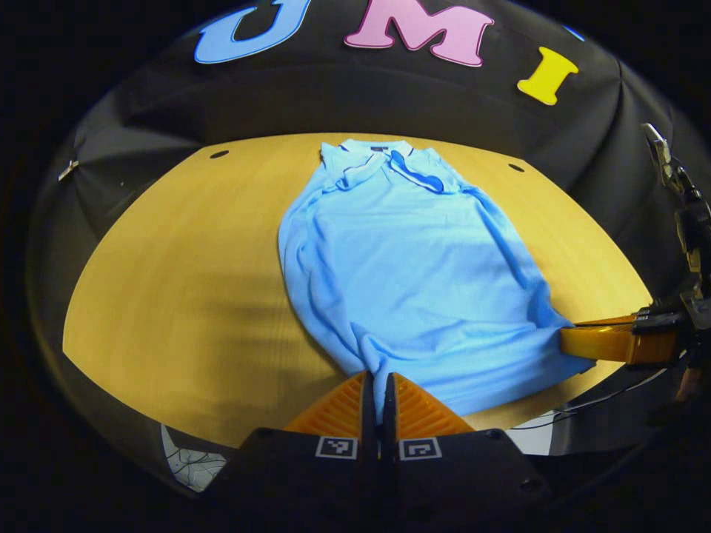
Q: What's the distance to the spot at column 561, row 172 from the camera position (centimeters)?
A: I'd estimate 54.9 cm.
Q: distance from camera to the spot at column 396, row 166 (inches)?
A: That's 16.0 in.
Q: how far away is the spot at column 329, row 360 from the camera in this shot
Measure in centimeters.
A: Around 17.5 cm.
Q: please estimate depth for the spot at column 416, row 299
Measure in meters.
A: Looks like 0.219 m.
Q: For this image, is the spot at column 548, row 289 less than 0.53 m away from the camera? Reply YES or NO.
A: YES
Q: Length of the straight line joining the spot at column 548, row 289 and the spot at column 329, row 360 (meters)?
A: Somewhere around 0.259 m.
